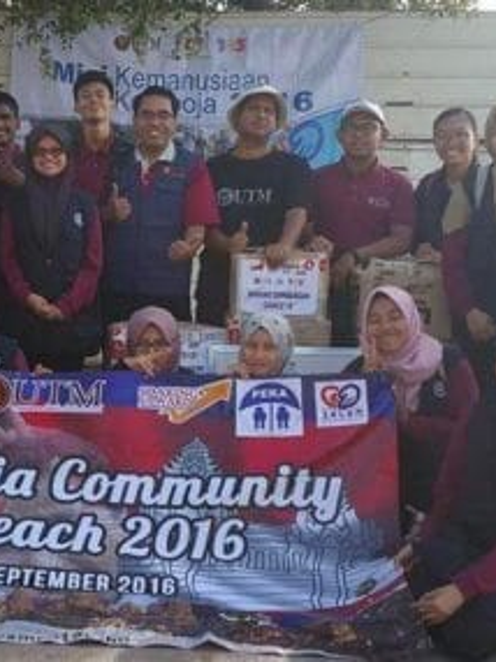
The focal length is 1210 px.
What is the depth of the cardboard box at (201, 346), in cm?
541.0
